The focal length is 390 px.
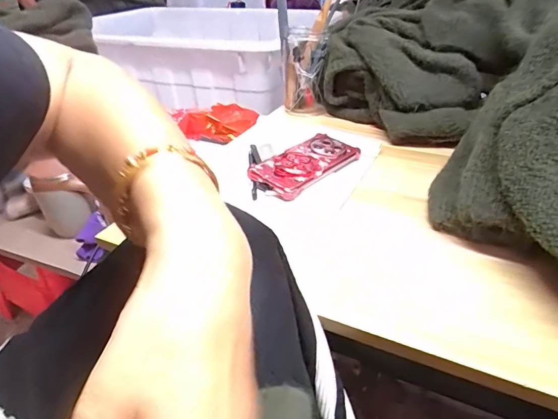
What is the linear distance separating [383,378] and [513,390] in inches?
32.49

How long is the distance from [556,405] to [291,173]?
0.342m

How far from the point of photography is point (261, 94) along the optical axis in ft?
3.814

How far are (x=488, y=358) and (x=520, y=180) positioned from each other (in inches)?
6.24

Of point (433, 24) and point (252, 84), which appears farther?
point (252, 84)

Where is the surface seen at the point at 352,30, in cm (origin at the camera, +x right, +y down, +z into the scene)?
(13.1, -32.0, 69.7)

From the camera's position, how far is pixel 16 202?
2.530 feet

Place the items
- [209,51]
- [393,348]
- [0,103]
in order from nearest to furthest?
[0,103]
[393,348]
[209,51]

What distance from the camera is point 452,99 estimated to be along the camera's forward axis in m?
0.596

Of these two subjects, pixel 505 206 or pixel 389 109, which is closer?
pixel 505 206

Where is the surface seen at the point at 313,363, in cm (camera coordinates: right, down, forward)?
(2.9, 12.7, 32.9)

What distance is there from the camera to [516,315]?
0.331 metres

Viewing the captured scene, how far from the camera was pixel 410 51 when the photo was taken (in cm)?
62.9

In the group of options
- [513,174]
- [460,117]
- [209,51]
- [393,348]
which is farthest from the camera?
[209,51]

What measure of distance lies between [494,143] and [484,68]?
11.23 inches

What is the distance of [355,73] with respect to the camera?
65.3 cm

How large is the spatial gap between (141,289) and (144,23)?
1.821 meters

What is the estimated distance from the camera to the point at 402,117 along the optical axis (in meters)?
0.624

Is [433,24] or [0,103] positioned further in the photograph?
[433,24]

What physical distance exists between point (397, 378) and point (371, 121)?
69.8cm

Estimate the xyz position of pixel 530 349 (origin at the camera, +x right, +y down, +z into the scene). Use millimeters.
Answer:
(194, 107, 305)

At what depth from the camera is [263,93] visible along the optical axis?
45.69 inches

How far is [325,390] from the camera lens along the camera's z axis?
0.326 m
